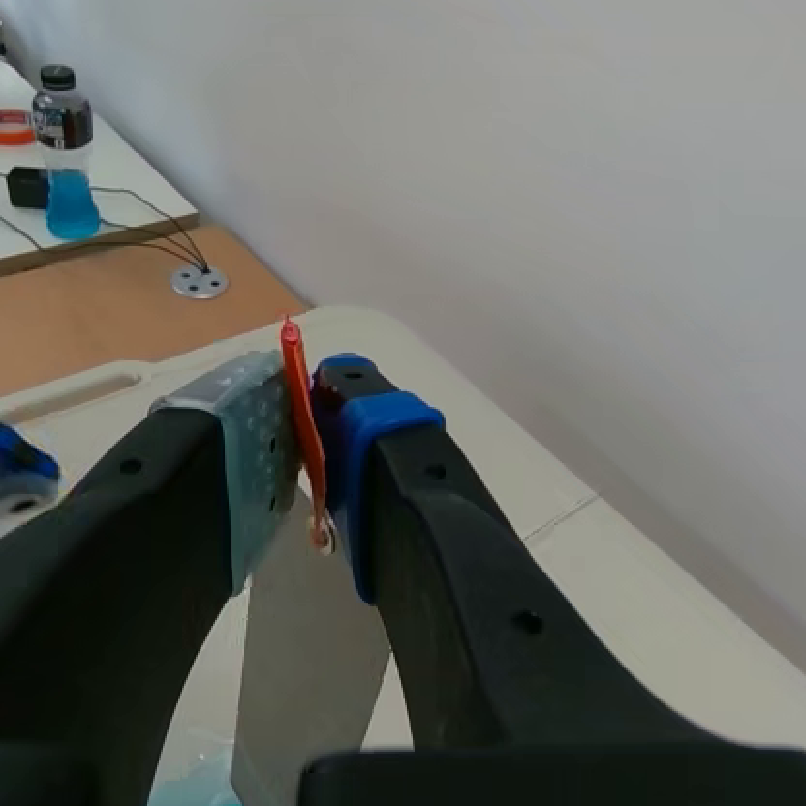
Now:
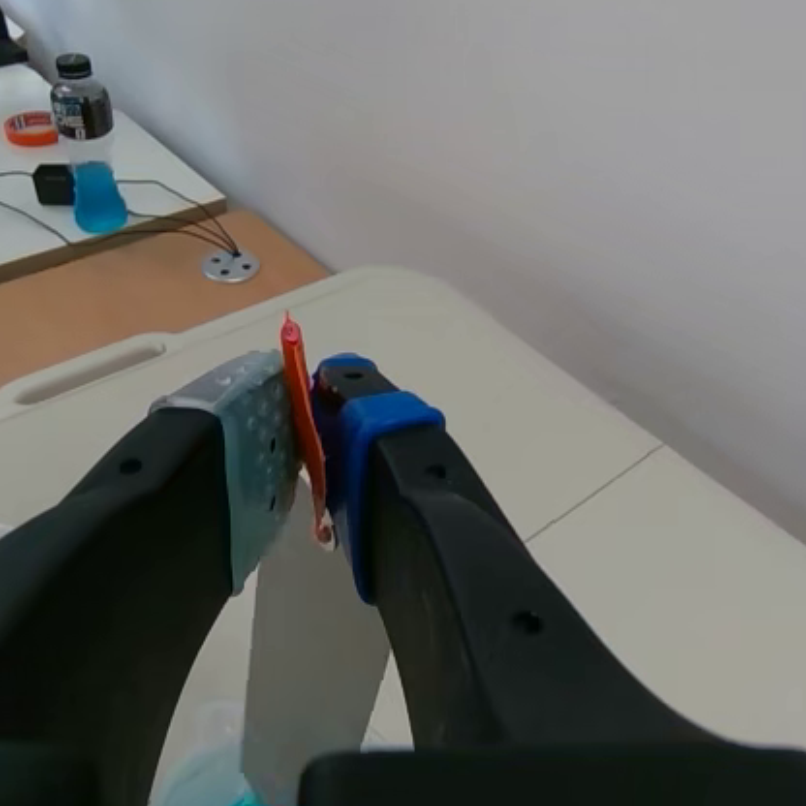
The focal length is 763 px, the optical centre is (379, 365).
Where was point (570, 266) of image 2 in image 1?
[525, 315]
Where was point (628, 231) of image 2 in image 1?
[580, 290]
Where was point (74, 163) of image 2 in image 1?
[50, 169]
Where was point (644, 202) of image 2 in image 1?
[596, 265]
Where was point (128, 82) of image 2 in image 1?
[110, 90]
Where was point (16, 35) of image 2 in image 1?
out of view
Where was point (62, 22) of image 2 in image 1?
[43, 19]
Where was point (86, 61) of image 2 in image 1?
[70, 73]
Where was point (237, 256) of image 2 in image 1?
[206, 273]
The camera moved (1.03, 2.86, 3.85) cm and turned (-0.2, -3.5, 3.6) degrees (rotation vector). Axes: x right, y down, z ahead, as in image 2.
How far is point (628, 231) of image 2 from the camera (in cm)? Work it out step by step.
Match in image 1: (580, 290)
Lens distortion: small
With the camera's turn undone = (580, 290) rotated by (0.2, 3.5, -3.6) degrees = (625, 272)
Disparity in y = 272 - 231 = 41 px
Pixels from centre = 272 - 365 = -93 px
Depth = (focal length × move down - pixels from centre × move ahead) / disparity = (763 × 2.86 - (-93) × 3.85) / 41 = (2182.18 - (-358.05)) / 41 = 2540.23 / 41 = 62.0 cm
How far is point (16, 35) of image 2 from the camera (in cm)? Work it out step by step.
Match in image 1: out of view, so can't triangulate
Estimated depth ≈ 150.8 cm
